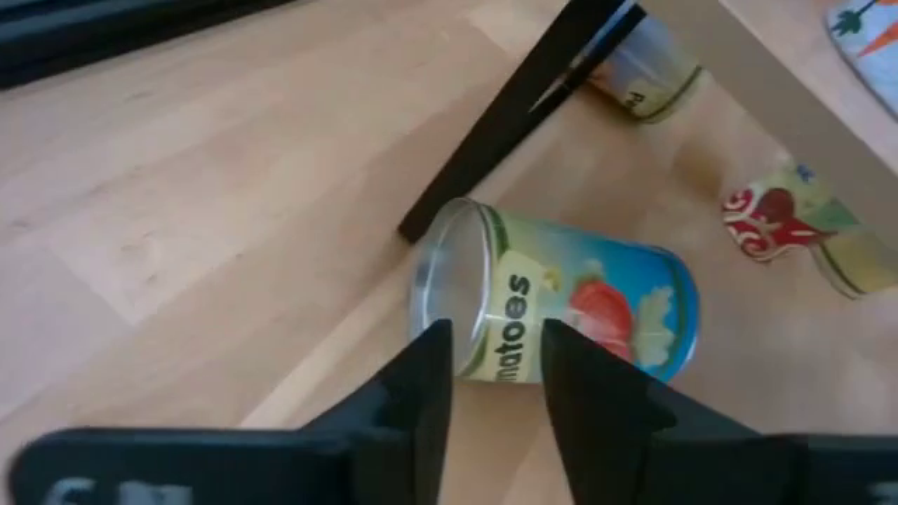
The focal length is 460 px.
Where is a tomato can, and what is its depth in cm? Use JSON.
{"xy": [563, 305], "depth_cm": 14.3}
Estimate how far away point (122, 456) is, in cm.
3.5
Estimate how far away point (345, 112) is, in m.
0.24
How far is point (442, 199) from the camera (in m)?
0.19
